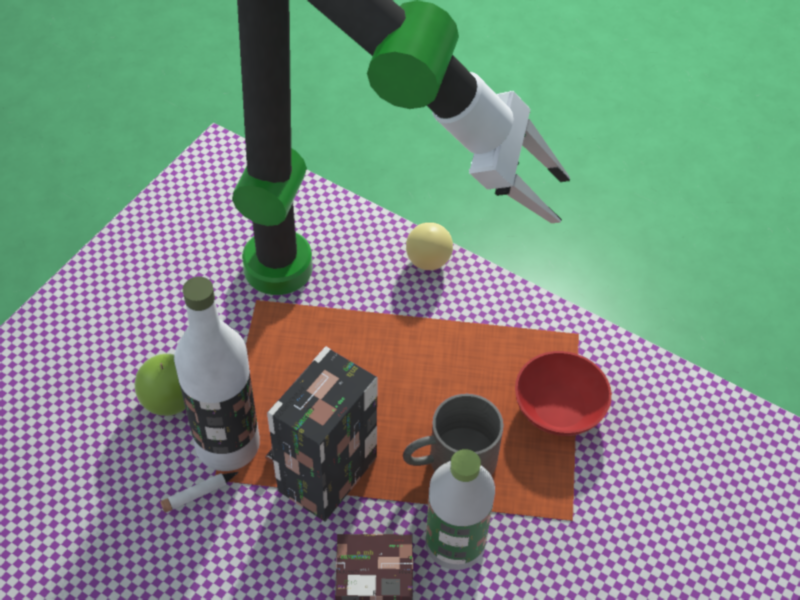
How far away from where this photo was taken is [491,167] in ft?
3.911

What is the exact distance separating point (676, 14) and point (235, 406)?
2350mm

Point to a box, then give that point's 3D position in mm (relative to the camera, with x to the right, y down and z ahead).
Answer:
(324, 433), at (-77, 136, 1224)

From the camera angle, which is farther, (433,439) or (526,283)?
(526,283)

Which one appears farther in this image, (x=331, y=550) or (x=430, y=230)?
(x=430, y=230)

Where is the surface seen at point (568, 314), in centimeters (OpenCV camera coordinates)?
(21.6, 1.9, 153.9)

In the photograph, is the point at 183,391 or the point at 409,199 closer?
the point at 183,391

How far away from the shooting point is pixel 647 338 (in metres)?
2.615

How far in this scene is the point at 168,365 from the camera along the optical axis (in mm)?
1400

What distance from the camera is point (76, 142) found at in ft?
9.622

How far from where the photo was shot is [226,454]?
1.362m

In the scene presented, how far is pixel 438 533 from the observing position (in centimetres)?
127.4

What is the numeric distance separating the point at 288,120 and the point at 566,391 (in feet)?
1.539

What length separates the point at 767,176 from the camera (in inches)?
114.52

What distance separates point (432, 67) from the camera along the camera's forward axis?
1.083 m

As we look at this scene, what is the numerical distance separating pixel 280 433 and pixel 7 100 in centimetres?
206.1

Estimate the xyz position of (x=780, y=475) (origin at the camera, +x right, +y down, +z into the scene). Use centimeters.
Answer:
(44.6, 20.6, 140.5)

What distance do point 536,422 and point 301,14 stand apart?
209.1 centimetres
